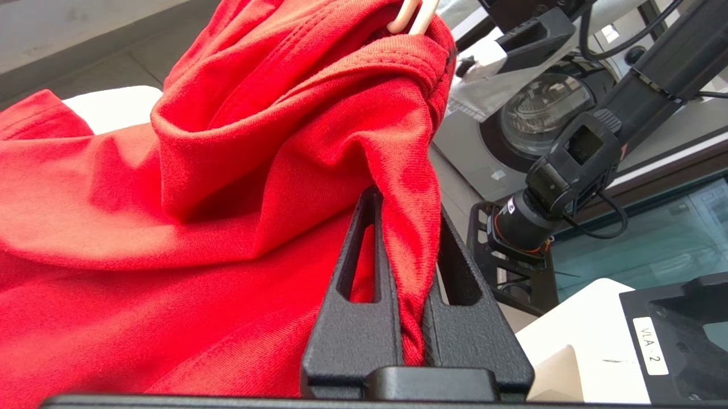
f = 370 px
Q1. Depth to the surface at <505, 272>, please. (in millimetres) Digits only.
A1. 553

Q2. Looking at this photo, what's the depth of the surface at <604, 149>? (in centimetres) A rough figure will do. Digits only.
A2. 41

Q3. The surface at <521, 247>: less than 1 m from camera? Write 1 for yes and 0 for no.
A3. 1

